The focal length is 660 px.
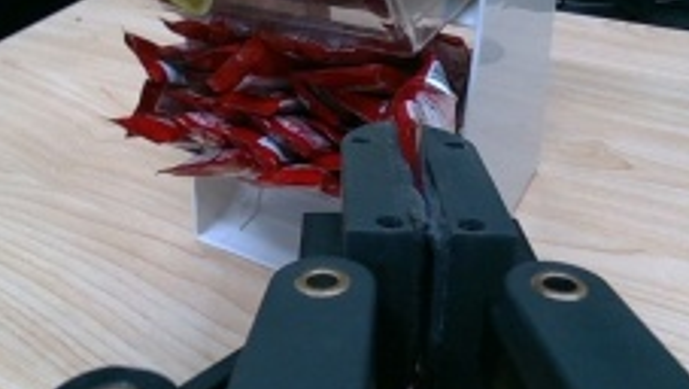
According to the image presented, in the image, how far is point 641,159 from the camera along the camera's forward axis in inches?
14.05

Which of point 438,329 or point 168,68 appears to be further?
point 168,68

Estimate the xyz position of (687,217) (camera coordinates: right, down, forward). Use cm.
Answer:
(16.7, 1.1, 32.0)

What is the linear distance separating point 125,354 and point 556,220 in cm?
21.0

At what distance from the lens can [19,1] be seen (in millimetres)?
1094

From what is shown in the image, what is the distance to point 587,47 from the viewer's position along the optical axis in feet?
1.496

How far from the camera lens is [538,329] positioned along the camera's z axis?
0.218 ft

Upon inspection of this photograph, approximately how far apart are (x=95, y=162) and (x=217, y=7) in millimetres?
213

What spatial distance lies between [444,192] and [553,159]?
295mm

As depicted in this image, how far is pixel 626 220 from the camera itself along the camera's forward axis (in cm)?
32.1

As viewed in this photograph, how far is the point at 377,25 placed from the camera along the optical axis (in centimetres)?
20.1

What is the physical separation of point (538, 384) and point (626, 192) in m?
0.300

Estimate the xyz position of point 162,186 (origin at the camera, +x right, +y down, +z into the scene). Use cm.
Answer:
(-10.5, -0.5, 38.0)

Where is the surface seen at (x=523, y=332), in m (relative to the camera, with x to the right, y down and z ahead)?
(0.018, 0.014, 0.068)

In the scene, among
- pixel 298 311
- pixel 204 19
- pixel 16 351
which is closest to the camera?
pixel 298 311

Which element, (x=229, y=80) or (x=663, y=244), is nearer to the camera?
(x=229, y=80)

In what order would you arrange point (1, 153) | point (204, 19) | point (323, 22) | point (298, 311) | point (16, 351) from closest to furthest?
point (298, 311) → point (323, 22) → point (204, 19) → point (16, 351) → point (1, 153)

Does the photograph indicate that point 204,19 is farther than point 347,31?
Yes

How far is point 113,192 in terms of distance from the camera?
379 mm

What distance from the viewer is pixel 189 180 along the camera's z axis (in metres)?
0.381

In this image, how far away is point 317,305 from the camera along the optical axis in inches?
2.76
